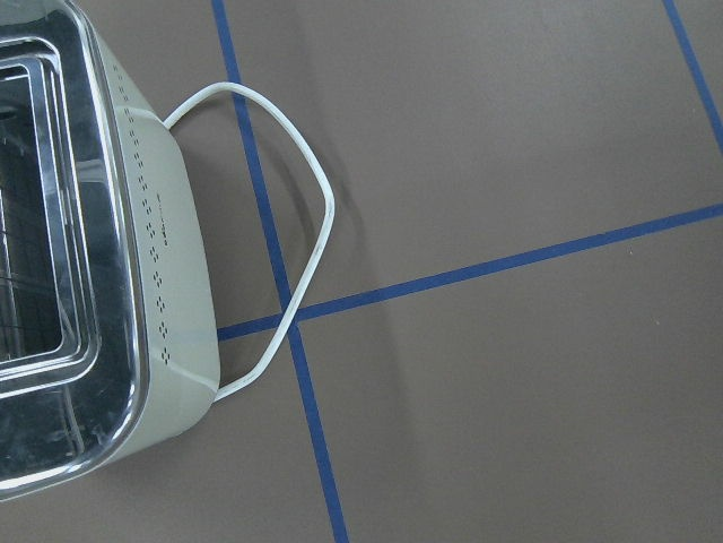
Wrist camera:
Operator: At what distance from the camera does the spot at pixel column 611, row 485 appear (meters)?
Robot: 0.407 m.
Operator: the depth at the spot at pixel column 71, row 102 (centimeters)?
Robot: 25.2 cm.
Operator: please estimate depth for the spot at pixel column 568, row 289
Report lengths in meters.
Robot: 0.432 m.
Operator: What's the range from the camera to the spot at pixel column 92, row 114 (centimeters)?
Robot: 25.2 cm.
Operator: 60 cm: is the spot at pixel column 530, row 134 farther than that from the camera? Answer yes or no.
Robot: No.
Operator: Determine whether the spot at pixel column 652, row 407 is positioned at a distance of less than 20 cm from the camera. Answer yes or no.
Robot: No.
